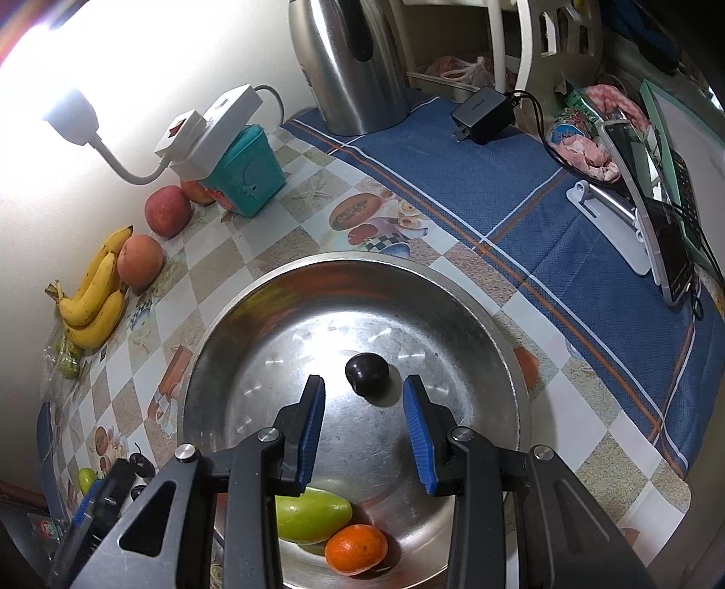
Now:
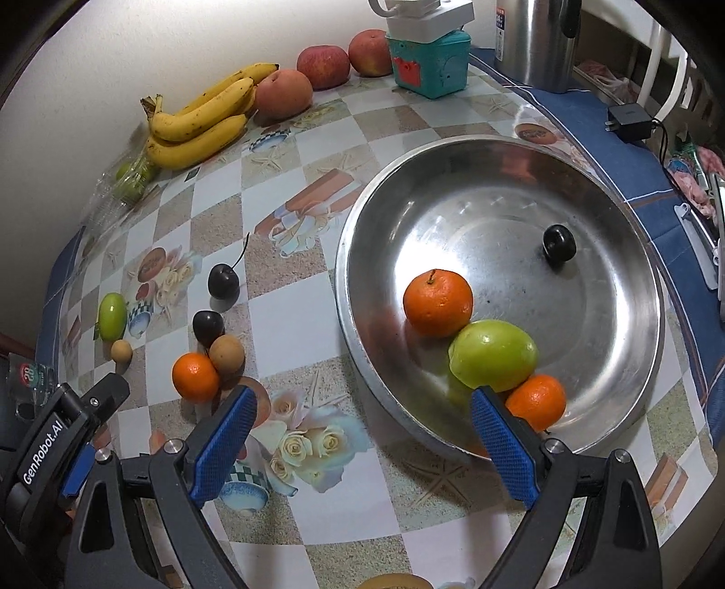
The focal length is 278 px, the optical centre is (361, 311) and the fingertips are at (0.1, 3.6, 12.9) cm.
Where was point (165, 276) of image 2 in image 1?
[111, 452]
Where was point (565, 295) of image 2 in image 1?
[388, 426]
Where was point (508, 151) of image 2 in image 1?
[299, 278]
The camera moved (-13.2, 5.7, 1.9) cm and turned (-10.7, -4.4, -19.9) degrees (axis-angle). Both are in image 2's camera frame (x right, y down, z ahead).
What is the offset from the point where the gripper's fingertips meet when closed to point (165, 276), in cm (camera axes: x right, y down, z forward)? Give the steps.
Match in image 1: (111, 452)
Lens distortion: too large to triangulate
Estimated depth ~ 23.1 cm
Right of the camera ~ -20.0 cm
Down from the camera ~ -3.6 cm
Offset = (right, down, depth) - fingertips = (-20.0, -3.6, 23.1) - (0.1, 3.6, 12.9) = (-20.1, -7.2, 10.2) cm
Between the fingers? no
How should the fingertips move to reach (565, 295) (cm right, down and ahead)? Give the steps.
Match in image 1: (388, 426)
Lens distortion: too large to triangulate
Estimated depth ~ 15.5 cm
Right of the camera ~ 14.2 cm
Down from the camera ~ -1.1 cm
Offset = (right, down, depth) - fingertips = (14.2, -1.1, 15.5) - (0.1, 3.6, 12.9) = (14.1, -4.7, 2.6) cm
Between the fingers? no
